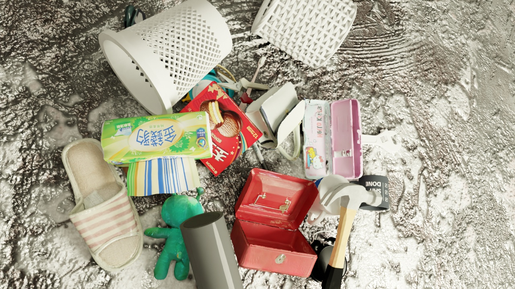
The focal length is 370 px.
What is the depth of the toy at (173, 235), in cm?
72.7
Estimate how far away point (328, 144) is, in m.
0.89
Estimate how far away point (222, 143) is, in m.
0.77
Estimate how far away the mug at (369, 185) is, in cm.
92.1
